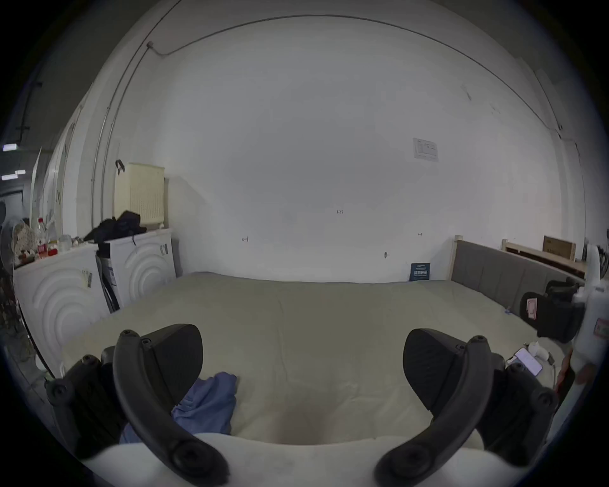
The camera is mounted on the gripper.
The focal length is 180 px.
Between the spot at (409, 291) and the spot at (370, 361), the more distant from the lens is the spot at (409, 291).
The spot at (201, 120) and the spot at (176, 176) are 499mm apart.
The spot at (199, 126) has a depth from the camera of 1071mm.
